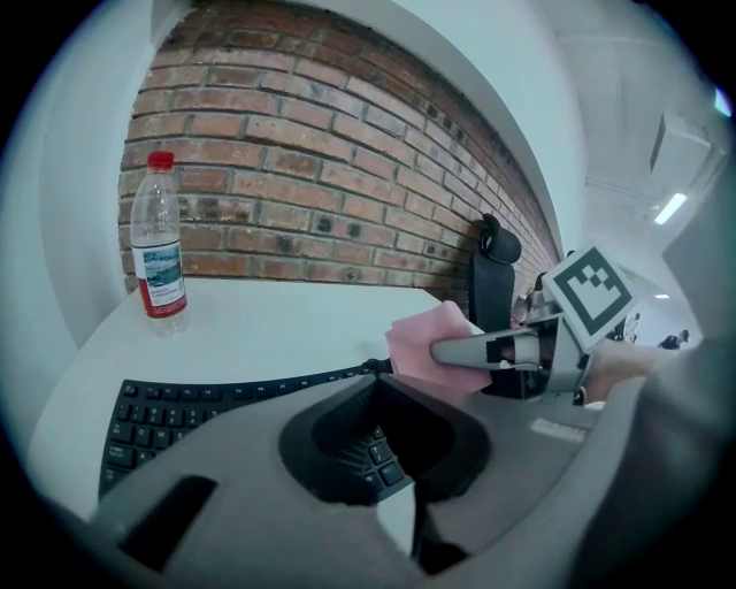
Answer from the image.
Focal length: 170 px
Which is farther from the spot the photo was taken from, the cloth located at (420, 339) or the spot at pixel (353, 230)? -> the spot at pixel (353, 230)
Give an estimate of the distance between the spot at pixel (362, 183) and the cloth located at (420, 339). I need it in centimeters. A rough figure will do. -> roughly 38 centimeters
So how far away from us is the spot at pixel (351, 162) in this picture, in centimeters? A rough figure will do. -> roughly 35 centimeters
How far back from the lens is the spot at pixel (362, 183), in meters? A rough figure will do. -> roughly 0.38 meters
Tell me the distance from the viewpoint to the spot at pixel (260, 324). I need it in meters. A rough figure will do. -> roughly 0.24 meters
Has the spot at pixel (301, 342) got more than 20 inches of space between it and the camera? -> no
